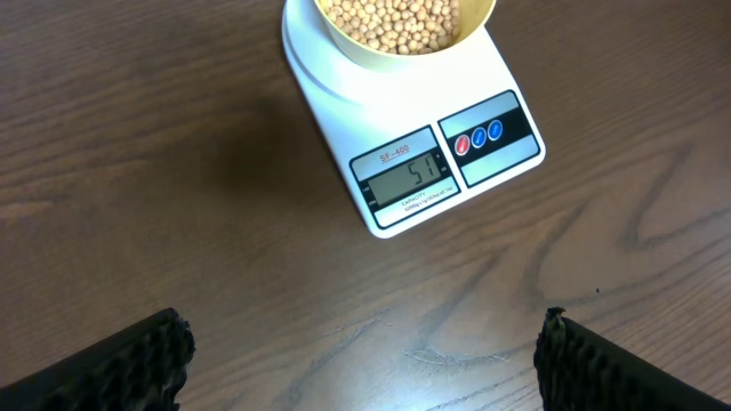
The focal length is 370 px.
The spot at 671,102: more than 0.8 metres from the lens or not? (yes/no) No.
